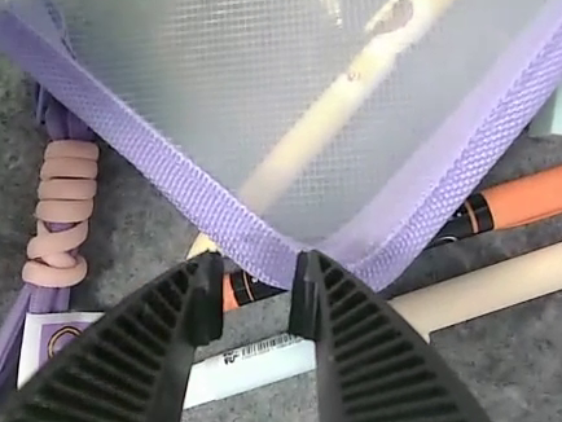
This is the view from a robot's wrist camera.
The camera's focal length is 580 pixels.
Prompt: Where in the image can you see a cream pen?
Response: column 389, row 58

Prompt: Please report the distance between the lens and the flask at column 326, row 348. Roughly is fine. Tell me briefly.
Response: This photo doesn't show any flask.

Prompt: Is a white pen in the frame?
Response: Yes

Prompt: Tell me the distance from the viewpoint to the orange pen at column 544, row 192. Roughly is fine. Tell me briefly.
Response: 162 mm.

